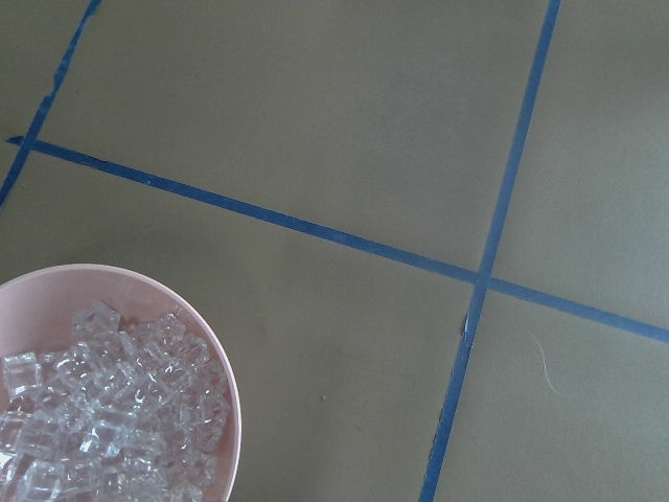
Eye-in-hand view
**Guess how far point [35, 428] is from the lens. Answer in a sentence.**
Point [35, 428] sits about 32.4 centimeters away.

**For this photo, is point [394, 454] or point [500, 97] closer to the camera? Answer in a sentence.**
Point [394, 454] is nearer the lens.

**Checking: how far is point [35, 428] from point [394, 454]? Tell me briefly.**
Roughly 25.2 centimeters.

